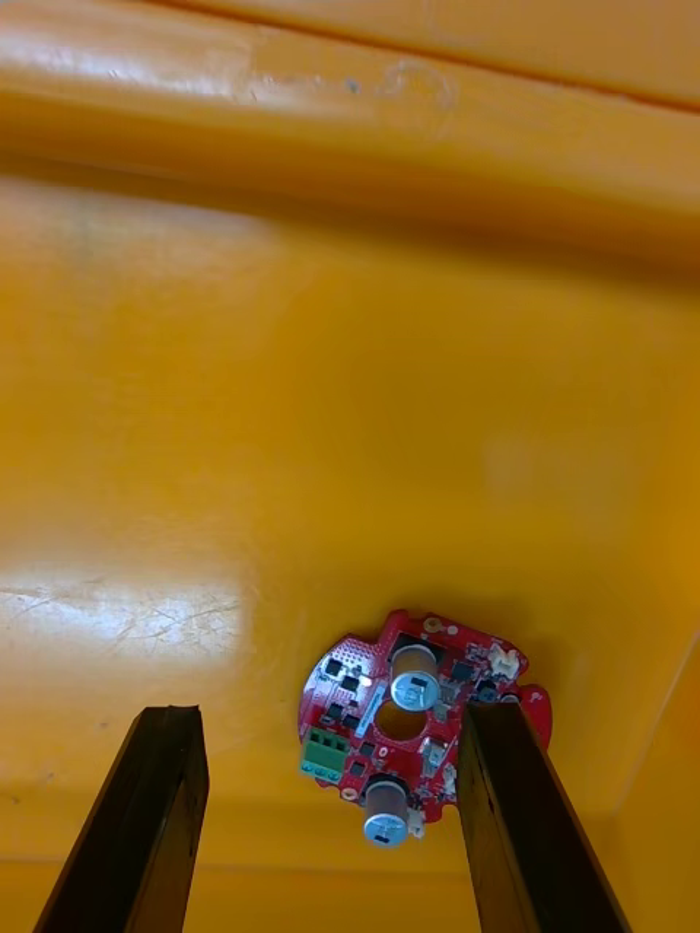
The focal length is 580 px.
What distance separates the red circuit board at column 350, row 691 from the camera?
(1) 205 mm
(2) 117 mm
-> 1
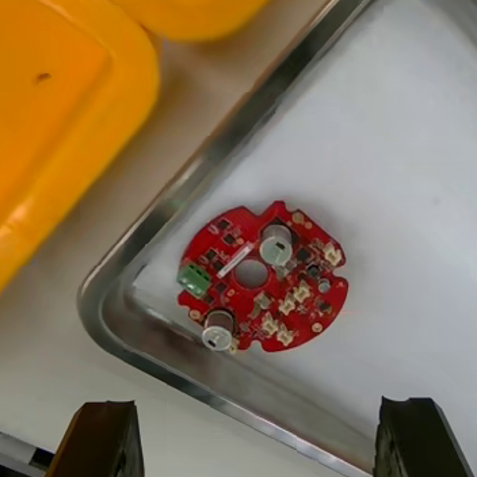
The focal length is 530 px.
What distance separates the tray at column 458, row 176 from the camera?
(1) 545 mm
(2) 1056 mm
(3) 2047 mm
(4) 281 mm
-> 4
